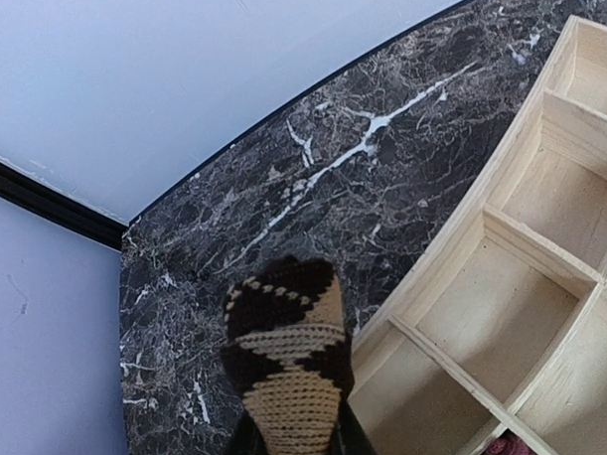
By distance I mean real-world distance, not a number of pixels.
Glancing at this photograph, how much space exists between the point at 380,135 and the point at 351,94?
0.205 ft

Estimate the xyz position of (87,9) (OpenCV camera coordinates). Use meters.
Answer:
(-0.186, -0.192, 0.214)

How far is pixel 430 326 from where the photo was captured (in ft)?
0.609

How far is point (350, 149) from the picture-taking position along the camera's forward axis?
0.893 ft

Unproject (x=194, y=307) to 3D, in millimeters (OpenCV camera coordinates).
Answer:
(-100, 74, 297)

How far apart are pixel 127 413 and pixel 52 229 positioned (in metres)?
0.266

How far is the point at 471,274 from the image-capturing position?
185 mm

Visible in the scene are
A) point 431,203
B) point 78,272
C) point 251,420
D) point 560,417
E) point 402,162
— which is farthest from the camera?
point 78,272

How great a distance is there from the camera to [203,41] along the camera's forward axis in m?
0.277

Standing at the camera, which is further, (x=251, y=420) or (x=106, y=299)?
(x=106, y=299)

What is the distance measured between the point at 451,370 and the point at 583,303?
0.234 ft

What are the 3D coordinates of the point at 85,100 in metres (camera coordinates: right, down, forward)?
(-0.225, -0.133, 0.288)

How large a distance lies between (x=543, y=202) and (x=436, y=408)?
0.138 metres

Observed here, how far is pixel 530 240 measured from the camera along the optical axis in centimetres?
14.3

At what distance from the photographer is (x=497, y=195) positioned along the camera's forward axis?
0.553 ft

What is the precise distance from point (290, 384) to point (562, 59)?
225mm

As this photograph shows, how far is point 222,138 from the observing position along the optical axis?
0.382 m

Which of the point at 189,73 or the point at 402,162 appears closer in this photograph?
the point at 402,162

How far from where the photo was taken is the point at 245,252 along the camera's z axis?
0.289m

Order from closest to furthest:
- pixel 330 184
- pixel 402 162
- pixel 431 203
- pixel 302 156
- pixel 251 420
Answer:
pixel 251 420 → pixel 431 203 → pixel 402 162 → pixel 330 184 → pixel 302 156

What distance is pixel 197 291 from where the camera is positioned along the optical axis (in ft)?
0.997

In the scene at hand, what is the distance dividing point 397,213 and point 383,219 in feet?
0.035
